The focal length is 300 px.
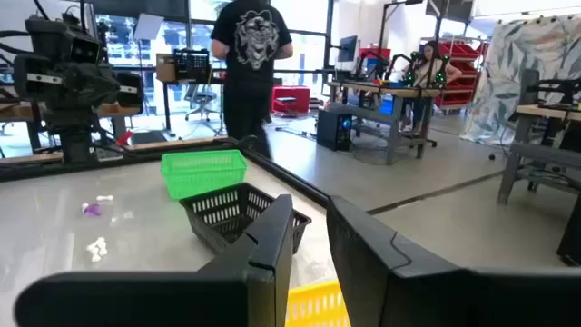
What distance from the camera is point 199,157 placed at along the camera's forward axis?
0.602m

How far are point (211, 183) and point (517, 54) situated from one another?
4638mm

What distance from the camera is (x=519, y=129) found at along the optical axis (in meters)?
2.290

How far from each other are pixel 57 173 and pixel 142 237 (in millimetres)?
346

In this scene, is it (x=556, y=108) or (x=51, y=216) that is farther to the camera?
(x=556, y=108)

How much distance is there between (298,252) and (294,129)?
14.013ft

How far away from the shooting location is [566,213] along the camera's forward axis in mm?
2412

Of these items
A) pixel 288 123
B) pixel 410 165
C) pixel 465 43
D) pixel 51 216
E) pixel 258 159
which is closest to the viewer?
pixel 51 216

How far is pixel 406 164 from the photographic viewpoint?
340.9cm

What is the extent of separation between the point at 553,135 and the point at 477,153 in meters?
1.872

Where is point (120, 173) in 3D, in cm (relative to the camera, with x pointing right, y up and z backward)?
(-35.8, -2.5, -62.4)

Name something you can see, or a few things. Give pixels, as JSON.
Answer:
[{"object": "black shirt", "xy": [250, 54]}]

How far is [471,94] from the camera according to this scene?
4.277 meters

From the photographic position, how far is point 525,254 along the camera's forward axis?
184.1 cm

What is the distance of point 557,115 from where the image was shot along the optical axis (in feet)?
6.343

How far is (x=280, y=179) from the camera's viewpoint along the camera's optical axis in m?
0.634

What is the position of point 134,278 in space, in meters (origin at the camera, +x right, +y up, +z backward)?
(-0.018, -0.014, -0.034)

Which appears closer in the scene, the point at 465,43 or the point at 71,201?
the point at 71,201
